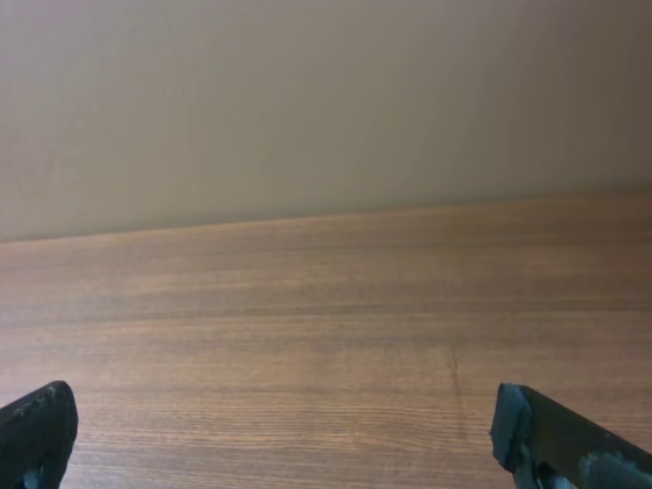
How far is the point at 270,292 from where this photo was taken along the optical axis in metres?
0.471

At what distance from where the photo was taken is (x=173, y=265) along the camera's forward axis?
21.60 inches

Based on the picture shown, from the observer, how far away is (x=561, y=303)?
1.332 ft

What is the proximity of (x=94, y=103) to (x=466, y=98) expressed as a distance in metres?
0.493

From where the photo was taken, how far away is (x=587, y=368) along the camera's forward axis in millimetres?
338

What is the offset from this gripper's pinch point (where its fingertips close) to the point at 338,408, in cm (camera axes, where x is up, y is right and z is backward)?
(-8.7, 1.7, -23.3)

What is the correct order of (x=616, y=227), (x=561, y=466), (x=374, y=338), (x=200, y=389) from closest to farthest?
(x=561, y=466) → (x=200, y=389) → (x=374, y=338) → (x=616, y=227)

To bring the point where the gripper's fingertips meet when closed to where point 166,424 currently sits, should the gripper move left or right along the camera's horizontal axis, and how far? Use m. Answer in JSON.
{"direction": "left", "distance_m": 0.114}

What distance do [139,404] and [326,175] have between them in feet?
1.257

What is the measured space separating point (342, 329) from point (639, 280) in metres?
0.275

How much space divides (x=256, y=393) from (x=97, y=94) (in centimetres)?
47.1

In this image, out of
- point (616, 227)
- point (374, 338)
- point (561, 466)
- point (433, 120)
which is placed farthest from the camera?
point (433, 120)

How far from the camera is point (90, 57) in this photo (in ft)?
1.809

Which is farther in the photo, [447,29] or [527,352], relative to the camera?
[447,29]

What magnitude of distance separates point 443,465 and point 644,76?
1.690 ft

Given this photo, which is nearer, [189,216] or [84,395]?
[84,395]

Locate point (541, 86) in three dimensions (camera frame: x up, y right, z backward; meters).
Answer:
(0.191, 0.258, -0.549)

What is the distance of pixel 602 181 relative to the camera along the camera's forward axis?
23.64 inches

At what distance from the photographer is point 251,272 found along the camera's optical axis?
0.513 meters

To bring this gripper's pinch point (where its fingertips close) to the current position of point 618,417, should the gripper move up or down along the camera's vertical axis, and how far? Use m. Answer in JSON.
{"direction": "down", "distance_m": 0.078}

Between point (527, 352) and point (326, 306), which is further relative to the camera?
point (326, 306)

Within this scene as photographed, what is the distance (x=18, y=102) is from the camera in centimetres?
58.3

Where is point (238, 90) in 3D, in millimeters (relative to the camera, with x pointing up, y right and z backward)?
(201, -115, -565)

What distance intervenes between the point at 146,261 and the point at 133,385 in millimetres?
236

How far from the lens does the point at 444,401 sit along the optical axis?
32.4cm

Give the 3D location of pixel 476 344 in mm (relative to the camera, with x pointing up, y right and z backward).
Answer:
(-82, 122, -372)

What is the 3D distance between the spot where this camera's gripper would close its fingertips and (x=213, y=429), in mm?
259
